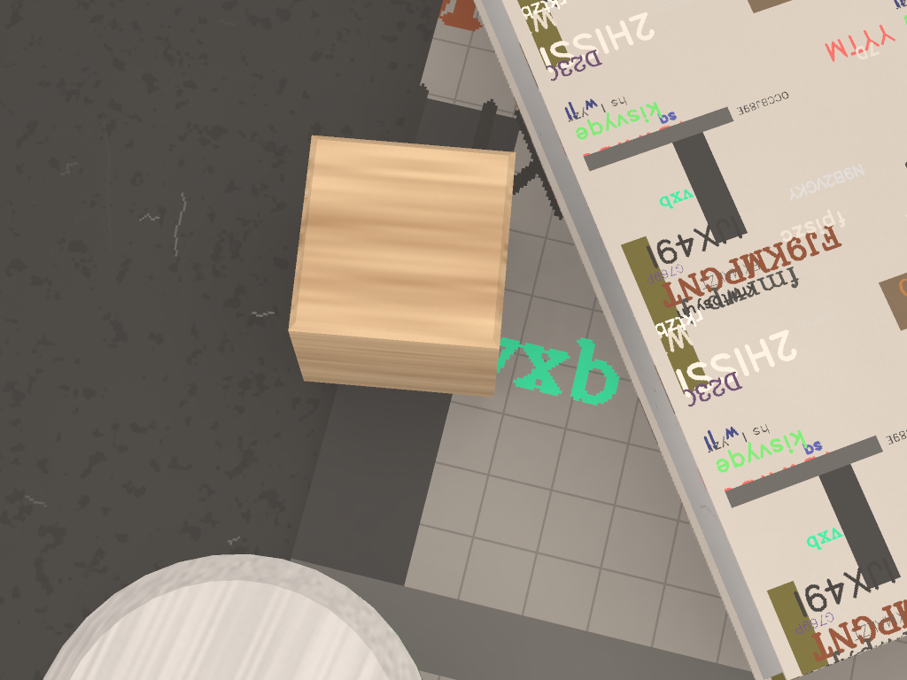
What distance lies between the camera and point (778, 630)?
31.9 cm

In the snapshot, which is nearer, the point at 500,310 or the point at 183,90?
the point at 500,310

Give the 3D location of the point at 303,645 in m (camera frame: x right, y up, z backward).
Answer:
(-0.019, -0.039, -0.214)

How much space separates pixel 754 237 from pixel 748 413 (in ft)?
0.121

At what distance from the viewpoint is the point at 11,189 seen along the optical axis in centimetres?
37.5

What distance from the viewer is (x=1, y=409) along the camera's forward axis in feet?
1.185

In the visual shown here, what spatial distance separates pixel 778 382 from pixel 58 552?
0.502ft

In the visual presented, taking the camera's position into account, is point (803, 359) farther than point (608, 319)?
No

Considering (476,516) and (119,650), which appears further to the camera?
(476,516)

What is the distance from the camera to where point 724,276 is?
33.9 centimetres

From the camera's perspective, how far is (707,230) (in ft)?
1.121

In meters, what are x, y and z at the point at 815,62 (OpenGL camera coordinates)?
(0.076, 0.058, -0.352)

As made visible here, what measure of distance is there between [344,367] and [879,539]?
0.112 meters

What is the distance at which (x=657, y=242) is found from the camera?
0.341 metres

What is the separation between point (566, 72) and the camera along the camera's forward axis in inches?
13.83

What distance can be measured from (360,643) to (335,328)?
0.117 metres

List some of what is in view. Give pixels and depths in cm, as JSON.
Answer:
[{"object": "block", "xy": [402, 266], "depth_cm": 32.6}]

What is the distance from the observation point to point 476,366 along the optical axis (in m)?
0.337
